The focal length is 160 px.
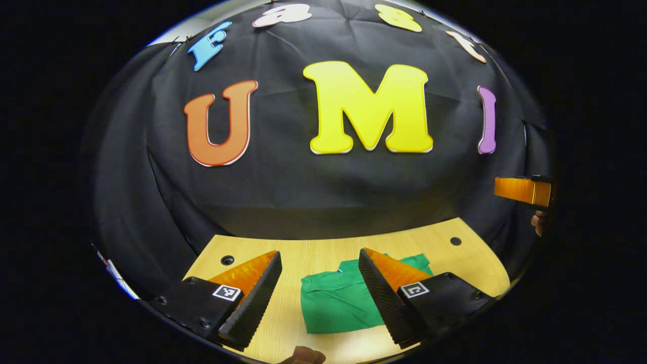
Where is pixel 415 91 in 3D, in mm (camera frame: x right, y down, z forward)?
(251, -290, 311)

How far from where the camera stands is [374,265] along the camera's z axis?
10.7 cm

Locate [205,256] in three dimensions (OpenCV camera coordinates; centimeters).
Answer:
(-42.0, 28.8, 42.0)

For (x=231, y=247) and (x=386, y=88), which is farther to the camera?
(x=231, y=247)

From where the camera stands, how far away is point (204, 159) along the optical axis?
0.415 metres

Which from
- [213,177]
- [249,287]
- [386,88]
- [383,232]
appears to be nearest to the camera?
[249,287]

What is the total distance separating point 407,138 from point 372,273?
38.3cm

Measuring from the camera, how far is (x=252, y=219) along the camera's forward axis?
487 mm

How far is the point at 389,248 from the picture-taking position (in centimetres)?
45.8

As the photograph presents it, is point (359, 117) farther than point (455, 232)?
No

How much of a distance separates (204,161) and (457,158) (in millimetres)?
791

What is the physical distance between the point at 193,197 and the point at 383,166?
2.122ft

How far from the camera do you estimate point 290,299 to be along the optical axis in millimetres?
307

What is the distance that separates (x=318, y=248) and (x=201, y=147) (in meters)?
0.537

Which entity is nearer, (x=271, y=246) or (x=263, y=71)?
(x=263, y=71)

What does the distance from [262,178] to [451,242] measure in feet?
2.238

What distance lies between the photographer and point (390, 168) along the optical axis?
1.304 feet

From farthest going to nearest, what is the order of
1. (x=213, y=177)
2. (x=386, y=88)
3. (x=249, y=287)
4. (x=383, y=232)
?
(x=383, y=232) → (x=213, y=177) → (x=386, y=88) → (x=249, y=287)

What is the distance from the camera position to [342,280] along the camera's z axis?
360 millimetres

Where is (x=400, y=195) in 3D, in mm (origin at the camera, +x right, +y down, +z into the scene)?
(223, 30, 425)

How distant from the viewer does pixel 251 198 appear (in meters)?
0.453

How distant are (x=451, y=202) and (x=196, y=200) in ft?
3.022

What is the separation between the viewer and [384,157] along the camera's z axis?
390 millimetres
